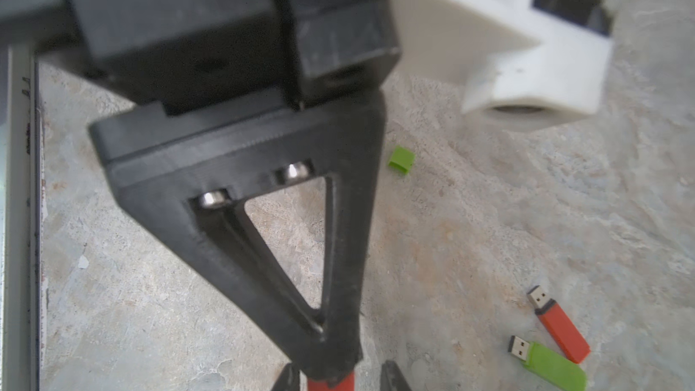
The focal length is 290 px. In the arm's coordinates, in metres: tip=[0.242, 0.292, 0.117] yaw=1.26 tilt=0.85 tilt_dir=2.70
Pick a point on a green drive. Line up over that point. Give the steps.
Green drive: pixel (554, 366)
Where the gripper would land: (341, 374)
Offset right in the picture ≈ 0.168 m
Offset up in the picture ≈ -0.008 m (as if seen from straight overhead; perspective puts the point's pixel above the landing spot)
Picture right, in the arm's axes = (cos(yaw), sin(yaw)) = (cos(1.26), sin(1.26)) = (0.306, 0.952)
Picture up, in the arm's axes = (-sin(yaw), cos(yaw)) = (-0.952, 0.306)
Move = offset right · picture right + offset up · picture up = 0.168 · (0.306, 0.952) + (-0.008) · (-0.952, 0.306) = (0.059, 0.157) m
Goal = tip + move = (0.242, 0.292) + (0.059, 0.157) = (0.301, 0.449) m
Length of the move = √(0.059² + 0.157²) = 0.168 m
Already lined up (within 0.02 m)? 0.168 ≥ 0.02, so no
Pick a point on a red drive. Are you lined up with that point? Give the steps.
Red drive: pixel (561, 324)
Where the gripper would land: (341, 374)
Offset right in the picture ≈ 0.180 m
Offset up in the picture ≈ 0.018 m
Picture right, in the arm's axes = (cos(yaw), sin(yaw)) = (cos(1.26), sin(1.26)) = (0.306, 0.952)
Picture up, in the arm's axes = (-sin(yaw), cos(yaw)) = (-0.952, 0.306)
Move = offset right · picture right + offset up · picture up = 0.180 · (0.306, 0.952) + 0.018 · (-0.952, 0.306) = (0.038, 0.177) m
Goal = tip + move = (0.242, 0.292) + (0.038, 0.177) = (0.280, 0.469) m
Length of the move = √(0.038² + 0.177²) = 0.181 m
Lined up (within 0.02 m)? 0.181 ≥ 0.02, so no
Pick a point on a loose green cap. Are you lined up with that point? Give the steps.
Loose green cap: pixel (401, 160)
Where the gripper would land: (341, 374)
Offset right in the picture ≈ 0.063 m
Offset up in the picture ≈ 0.136 m
Picture right, in the arm's axes = (cos(yaw), sin(yaw)) = (cos(1.26), sin(1.26)) = (0.306, 0.952)
Picture up, in the arm's axes = (-sin(yaw), cos(yaw)) = (-0.952, 0.306)
Move = offset right · picture right + offset up · picture up = 0.063 · (0.306, 0.952) + 0.136 · (-0.952, 0.306) = (-0.110, 0.102) m
Goal = tip + move = (0.242, 0.292) + (-0.110, 0.102) = (0.132, 0.394) m
Length of the move = √((-0.110)² + 0.102²) = 0.150 m
Lined up (within 0.02 m)? 0.150 ≥ 0.02, so no
